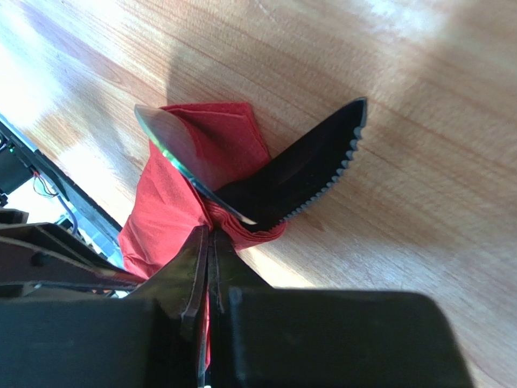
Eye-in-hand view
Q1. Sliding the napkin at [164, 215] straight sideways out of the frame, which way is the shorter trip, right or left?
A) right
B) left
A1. B) left

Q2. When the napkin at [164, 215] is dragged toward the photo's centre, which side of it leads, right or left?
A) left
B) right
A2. B) right

